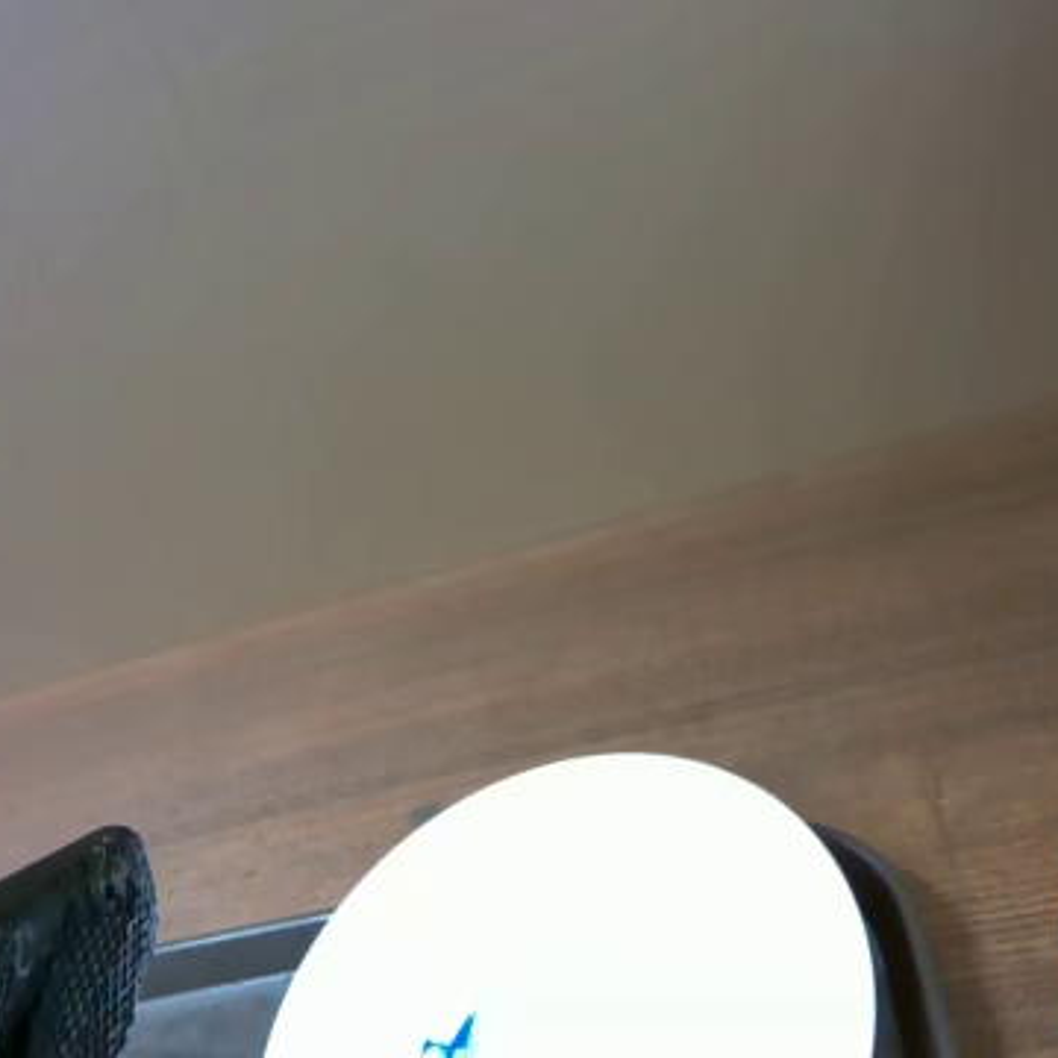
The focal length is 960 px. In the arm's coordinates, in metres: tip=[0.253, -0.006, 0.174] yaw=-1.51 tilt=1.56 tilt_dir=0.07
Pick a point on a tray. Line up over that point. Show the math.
Tray: at (900, 936)
Where the gripper would land: below the image
Error right in the image ≈ 0.033 m
Error up in the image ≈ 0.137 m
Image right, in the arm's axes = (cos(yaw), sin(yaw)) = (cos(-1.51), sin(-1.51)) = (0.061, -0.998)
Image up, in the arm's axes = (-sin(yaw), cos(yaw)) = (0.998, 0.061)
Move = error right · image right + error up · image up = 0.033 · (0.061, -0.998) + 0.137 · (0.998, 0.061) = (0.139, -0.025) m
Target = tip + move = (0.253, -0.006) + (0.139, -0.025) = (0.392, -0.031) m
Distance to move = √(0.139² + (-0.025)²) = 0.141 m
Lined up already (within 0.02 m)? 0.141 ≥ 0.02, so no
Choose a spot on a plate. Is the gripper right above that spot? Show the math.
Plate: at (586, 912)
Where the gripper would land: below the image
Error right in the image ≈ -0.065 m
Error up in the image ≈ 0.164 m
Image right, in the arm's axes = (cos(yaw), sin(yaw)) = (cos(-1.51), sin(-1.51)) = (0.061, -0.998)
Image up, in the arm's axes = (-sin(yaw), cos(yaw)) = (0.998, 0.061)
Move = error right · image right + error up · image up = -0.065 · (0.061, -0.998) + 0.164 · (0.998, 0.061) = (0.160, 0.075) m
Target = tip + move = (0.253, -0.006) + (0.160, 0.075) = (0.413, 0.069) m
Distance to move = √(0.160² + 0.075²) = 0.177 m
Lined up (within 0.02 m)? 0.177 ≥ 0.02, so no
